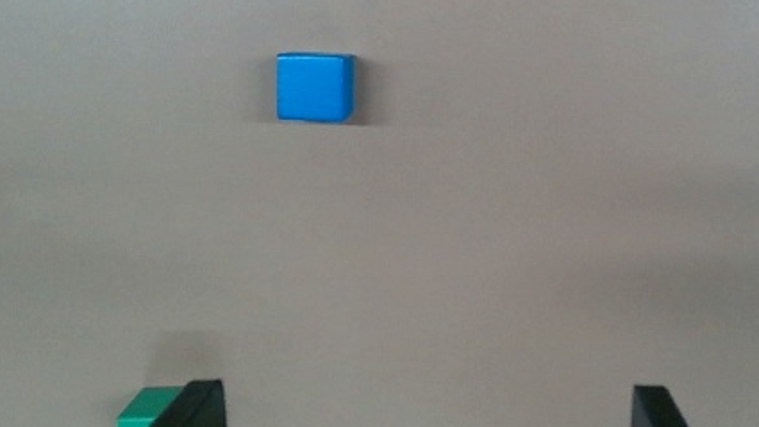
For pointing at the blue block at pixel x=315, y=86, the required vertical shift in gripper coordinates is up.
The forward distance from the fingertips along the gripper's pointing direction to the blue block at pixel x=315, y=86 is 0.361 m.
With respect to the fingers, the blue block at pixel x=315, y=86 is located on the left.
